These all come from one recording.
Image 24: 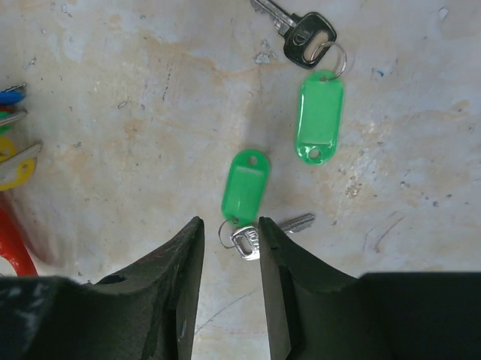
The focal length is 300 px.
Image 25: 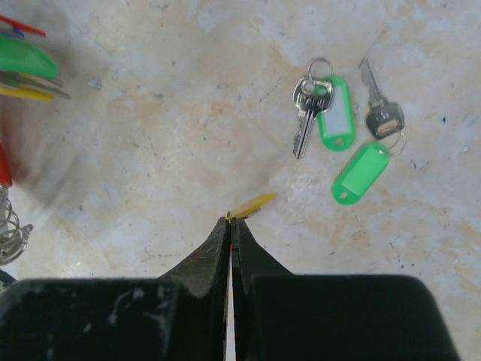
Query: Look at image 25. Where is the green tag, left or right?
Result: Right.
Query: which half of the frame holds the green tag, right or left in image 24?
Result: Right.
